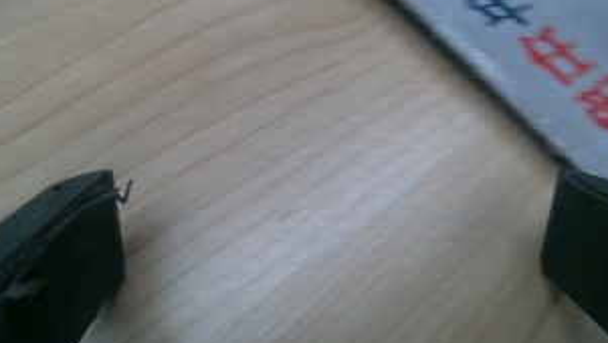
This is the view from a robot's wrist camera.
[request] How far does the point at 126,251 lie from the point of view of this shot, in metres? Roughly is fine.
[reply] Close to 0.10m.
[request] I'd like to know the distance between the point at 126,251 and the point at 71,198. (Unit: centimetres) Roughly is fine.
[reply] That's roughly 3cm.
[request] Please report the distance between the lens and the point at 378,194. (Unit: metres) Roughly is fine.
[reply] Close to 0.10m.
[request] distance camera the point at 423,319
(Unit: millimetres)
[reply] Roughly 93mm.
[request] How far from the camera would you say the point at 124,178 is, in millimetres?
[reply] Maybe 105mm.
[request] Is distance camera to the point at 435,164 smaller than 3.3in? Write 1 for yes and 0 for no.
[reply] 0
